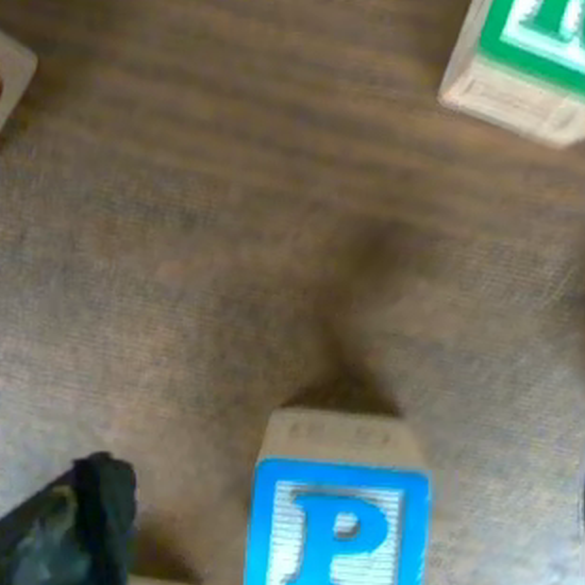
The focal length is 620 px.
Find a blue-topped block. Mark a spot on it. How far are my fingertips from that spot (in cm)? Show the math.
Where the fingertips would meet: pixel (332, 484), depth ≈ 9.5 cm
Blue-topped block: pixel (340, 518), depth ≈ 10.5 cm
Forward = object depth - fingertip depth = 10.5 - 9.5 = 1.0 cm
Right of the fingertips ≈ 0.1 cm
Down from the fingertips ≈ 0.9 cm
Straight-line distance = √(forward² + right² + down²) = √(1.0² + 0.1² + 0.9²) = 1.3 cm
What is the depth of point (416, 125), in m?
0.133
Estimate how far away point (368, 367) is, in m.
0.135
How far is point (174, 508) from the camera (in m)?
0.136
